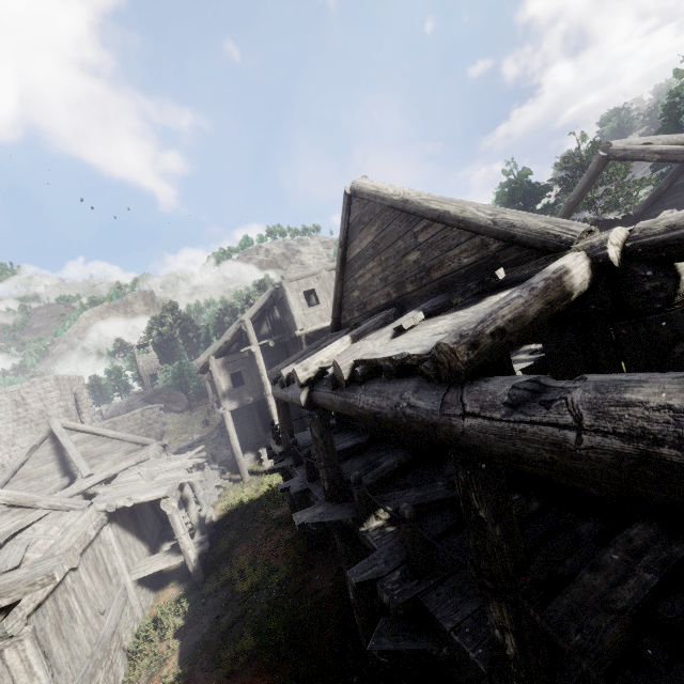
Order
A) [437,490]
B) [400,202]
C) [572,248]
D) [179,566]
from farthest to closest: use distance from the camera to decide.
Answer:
[179,566], [400,202], [437,490], [572,248]

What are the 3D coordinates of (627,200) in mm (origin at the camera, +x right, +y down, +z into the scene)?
(15700, -7777, 18781)

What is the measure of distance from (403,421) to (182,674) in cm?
1050

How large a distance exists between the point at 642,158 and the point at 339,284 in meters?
9.81

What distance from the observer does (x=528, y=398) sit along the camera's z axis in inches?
88.4

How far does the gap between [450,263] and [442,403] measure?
3395 mm

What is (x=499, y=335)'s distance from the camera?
2.95 m

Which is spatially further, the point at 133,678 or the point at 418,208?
the point at 133,678

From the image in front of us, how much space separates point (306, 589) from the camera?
945cm

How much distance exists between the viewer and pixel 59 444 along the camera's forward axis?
19141mm

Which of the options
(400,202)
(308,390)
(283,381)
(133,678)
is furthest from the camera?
(133,678)

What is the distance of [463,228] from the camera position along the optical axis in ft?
16.7

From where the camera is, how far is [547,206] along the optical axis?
92.6 feet

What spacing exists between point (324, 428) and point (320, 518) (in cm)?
156

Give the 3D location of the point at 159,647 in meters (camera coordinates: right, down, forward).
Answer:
(-5.54, 9.27, 10.39)

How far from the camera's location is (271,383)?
10.7 metres

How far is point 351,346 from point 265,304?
15.6m

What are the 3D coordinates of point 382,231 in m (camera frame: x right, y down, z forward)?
(0.84, -2.31, 7.14)

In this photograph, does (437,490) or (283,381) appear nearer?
(437,490)

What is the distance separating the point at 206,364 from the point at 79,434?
25.3 ft

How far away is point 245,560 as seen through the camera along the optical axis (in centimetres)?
1234

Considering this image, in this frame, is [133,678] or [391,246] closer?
[391,246]

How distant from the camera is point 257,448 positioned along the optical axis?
23.0 m
